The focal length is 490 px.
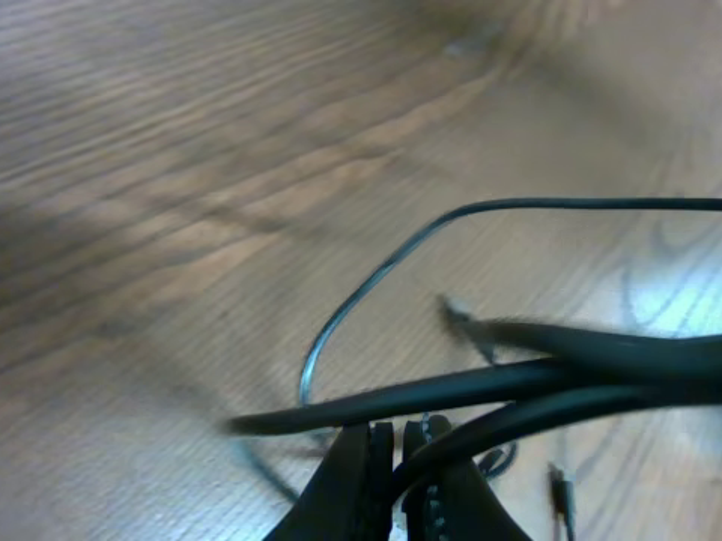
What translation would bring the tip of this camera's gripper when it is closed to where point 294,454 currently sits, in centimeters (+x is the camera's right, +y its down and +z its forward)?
(-3.8, 5.5, 14.4)

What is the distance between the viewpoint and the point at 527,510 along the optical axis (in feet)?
0.91

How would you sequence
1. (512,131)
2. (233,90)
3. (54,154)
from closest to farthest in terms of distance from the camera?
(54,154), (233,90), (512,131)

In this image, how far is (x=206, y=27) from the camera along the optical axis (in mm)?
297

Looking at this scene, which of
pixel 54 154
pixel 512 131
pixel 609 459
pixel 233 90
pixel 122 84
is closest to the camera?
pixel 54 154

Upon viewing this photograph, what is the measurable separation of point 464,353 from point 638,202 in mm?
248

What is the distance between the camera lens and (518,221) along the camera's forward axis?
34.8 centimetres

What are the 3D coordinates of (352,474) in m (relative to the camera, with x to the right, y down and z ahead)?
(-0.001, 0.030, 0.071)

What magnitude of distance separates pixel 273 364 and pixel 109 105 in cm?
15.7

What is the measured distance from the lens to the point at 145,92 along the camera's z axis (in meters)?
0.27

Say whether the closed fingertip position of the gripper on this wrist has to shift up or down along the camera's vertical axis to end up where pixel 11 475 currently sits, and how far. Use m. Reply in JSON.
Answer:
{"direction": "down", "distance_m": 0.045}

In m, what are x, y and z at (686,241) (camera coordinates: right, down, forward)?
(0.302, -0.027, 0.428)

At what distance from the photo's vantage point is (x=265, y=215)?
27.3cm

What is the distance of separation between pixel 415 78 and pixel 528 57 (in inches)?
5.27

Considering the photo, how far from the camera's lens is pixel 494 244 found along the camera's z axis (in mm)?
333

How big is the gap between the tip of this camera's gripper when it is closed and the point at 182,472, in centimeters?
15.9

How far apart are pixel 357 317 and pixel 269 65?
6.53 inches

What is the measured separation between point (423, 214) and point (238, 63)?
14.5 cm

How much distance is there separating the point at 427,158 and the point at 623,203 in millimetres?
196

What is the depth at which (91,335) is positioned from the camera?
22.2 cm

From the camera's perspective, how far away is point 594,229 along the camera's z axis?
380 mm

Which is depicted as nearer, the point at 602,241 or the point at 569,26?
the point at 602,241

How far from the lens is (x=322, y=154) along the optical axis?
0.987 ft

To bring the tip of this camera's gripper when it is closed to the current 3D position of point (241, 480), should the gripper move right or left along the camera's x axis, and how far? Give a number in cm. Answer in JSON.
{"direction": "left", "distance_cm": 6.1}

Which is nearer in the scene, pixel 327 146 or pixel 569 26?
pixel 327 146

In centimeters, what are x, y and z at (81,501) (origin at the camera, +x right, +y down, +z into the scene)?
(-11.1, 9.2, 20.3)
